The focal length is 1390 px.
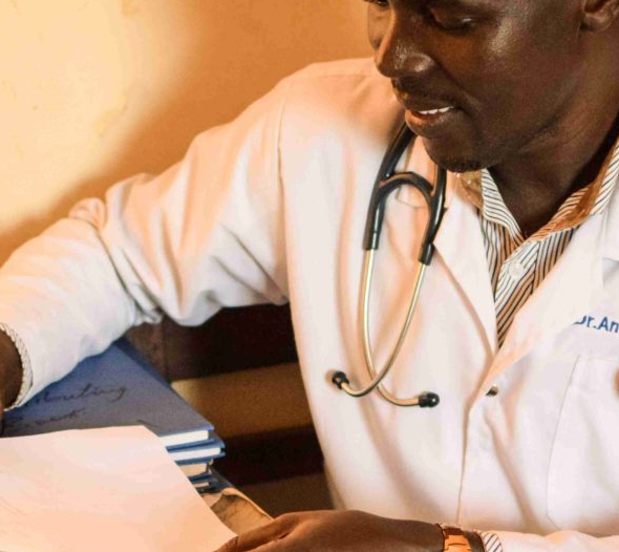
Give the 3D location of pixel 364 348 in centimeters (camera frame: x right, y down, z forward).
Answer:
(7, 9, 167)

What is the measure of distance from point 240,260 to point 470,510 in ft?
1.53

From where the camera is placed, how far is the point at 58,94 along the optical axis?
191 centimetres

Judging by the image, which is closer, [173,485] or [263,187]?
[173,485]

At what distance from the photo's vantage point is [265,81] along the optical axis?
2.04 m

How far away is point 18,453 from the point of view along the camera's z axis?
145 cm

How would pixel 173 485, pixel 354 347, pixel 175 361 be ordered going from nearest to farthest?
pixel 173 485 < pixel 354 347 < pixel 175 361

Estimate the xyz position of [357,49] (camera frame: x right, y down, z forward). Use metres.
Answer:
(0.07, -0.34, 2.08)

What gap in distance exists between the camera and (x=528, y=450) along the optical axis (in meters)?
1.56

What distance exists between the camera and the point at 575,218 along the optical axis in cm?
157

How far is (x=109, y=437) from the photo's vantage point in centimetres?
150

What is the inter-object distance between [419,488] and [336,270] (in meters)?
0.28

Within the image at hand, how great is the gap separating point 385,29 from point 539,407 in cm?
45

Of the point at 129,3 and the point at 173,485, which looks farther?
the point at 129,3

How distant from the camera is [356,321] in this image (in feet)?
5.52

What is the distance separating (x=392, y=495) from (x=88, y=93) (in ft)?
2.30

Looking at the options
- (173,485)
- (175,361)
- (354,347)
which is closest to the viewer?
(173,485)

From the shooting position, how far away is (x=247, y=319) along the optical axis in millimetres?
2068

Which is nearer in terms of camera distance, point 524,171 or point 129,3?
point 524,171

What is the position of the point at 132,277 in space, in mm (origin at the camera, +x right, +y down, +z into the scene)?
(-234, 2, 1845)

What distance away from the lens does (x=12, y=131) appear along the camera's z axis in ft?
6.26

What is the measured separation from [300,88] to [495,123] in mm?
396

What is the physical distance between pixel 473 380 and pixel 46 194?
71 centimetres
